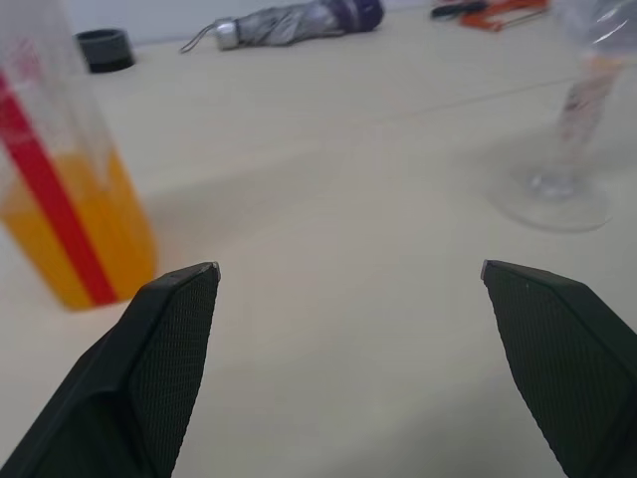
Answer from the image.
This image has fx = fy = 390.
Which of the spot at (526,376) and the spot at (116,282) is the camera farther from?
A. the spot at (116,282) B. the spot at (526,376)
A
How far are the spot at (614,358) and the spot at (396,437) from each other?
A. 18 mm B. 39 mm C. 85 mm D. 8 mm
C
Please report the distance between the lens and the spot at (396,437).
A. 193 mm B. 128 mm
B
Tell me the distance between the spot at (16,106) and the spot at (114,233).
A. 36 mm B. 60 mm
B
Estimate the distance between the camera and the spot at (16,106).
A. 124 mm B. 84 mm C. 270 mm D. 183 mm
A
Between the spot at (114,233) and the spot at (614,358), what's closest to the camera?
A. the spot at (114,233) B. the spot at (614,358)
B
